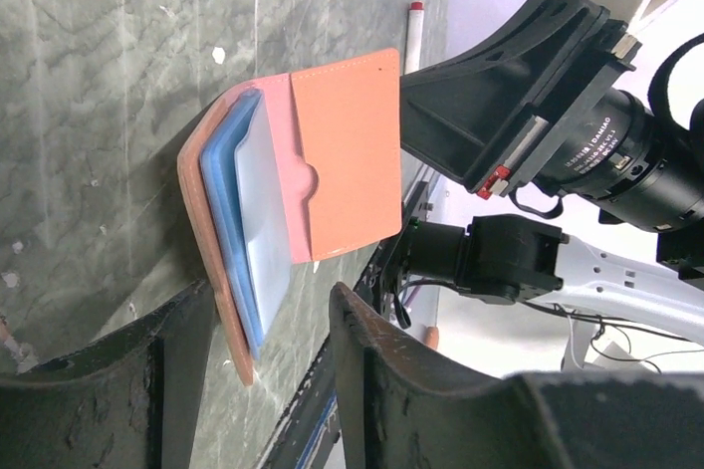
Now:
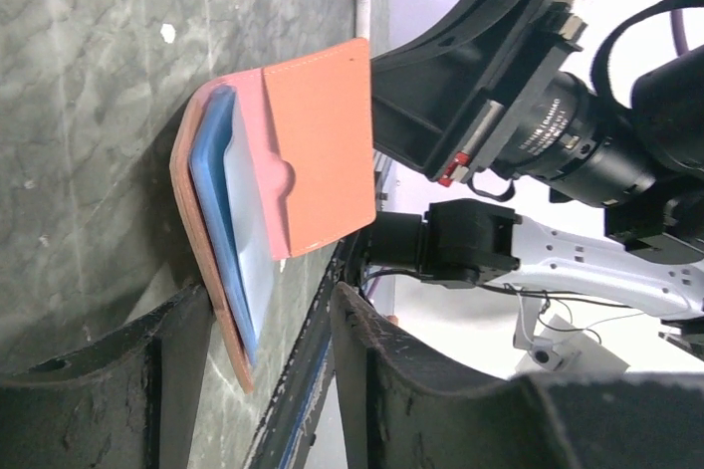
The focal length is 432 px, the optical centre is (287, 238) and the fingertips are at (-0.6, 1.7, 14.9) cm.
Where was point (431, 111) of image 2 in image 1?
[475, 123]
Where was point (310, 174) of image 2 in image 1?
[334, 179]
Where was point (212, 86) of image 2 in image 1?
[241, 88]
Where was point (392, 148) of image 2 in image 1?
[434, 158]
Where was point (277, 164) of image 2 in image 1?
[301, 167]
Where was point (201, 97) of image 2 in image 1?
[229, 97]
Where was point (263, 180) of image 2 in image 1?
[286, 182]
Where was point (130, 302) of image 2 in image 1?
[170, 287]
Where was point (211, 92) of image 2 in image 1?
[240, 94]
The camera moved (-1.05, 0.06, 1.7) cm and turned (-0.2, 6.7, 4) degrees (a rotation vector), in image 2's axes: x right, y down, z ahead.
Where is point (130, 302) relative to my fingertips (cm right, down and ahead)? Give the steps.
Match in image 1: (170, 287)
Lens distortion: small
With the camera's turn undone = (170, 287) rotated by (0.2, -6.7, -4) degrees = (118, 298)
Parallax in x = 118 - 130 = -12 px
Pixels from centre = 118 - 287 = -169 px
Depth = (focal length * move right - pixels from centre * move ahead) / parallax = (432 * (-1.05) - (-169) * 1.7) / (-12) = (-453.6 - (-287.3)) / (-12) = -166.3 / (-12) = 13.9 cm
Right of the camera = (x - centre x) * depth / focal length = (130 - 287) * 13.9 / 432 = -5.1 cm
Down from the camera = (y - centre y) * depth / focal length = (302 - 238) * 13.9 / 432 = 2.1 cm
From the fingertips = (right, down, depth) - fingertips = (-5.1, 2.1, 13.9) - (-0.6, 1.7, 14.9) = (-4.5, 0.4, -1.0) cm
Between the fingers? maybe
